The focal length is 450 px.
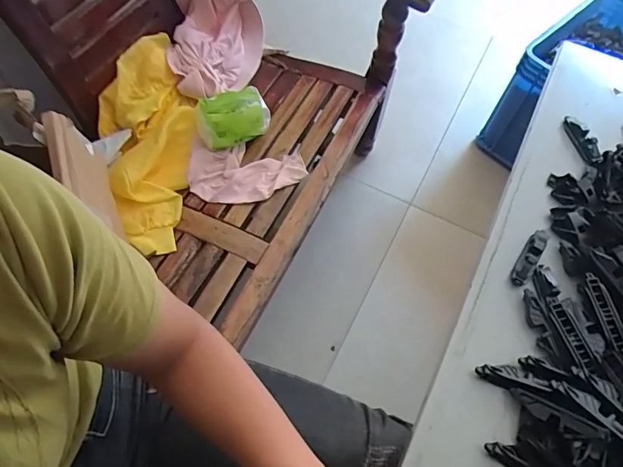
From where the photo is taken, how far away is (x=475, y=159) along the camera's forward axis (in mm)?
1401

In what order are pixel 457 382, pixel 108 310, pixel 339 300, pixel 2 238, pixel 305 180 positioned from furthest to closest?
pixel 339 300 > pixel 305 180 > pixel 457 382 > pixel 108 310 > pixel 2 238

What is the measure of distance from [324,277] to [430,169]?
0.537m

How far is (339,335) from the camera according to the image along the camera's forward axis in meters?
1.048

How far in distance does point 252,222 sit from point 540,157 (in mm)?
479

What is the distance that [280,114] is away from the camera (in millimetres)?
996

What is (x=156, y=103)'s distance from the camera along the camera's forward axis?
36.34 inches

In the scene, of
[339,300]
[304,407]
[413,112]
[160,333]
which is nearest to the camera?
[160,333]

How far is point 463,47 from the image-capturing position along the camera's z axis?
1600 mm

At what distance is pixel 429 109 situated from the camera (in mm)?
1524

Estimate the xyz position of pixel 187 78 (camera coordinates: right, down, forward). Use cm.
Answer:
(-27.1, -34.0, 98.5)

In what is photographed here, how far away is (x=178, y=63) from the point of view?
1.027 meters

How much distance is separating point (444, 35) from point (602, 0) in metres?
0.480

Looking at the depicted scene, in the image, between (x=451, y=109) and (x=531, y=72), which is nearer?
(x=531, y=72)

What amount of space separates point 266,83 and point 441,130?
2.340 ft

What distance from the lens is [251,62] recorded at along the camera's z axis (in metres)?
1.124

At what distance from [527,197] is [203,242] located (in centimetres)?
53.1

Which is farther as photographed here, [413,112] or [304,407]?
[413,112]

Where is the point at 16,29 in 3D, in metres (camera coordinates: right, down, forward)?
(-0.529, -0.367, 0.804)

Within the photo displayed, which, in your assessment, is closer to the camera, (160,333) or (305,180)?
(160,333)

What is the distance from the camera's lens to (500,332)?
475 millimetres

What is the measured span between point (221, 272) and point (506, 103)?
3.034 feet

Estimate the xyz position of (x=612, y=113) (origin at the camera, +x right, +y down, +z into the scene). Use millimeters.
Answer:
(430, -171, 640)
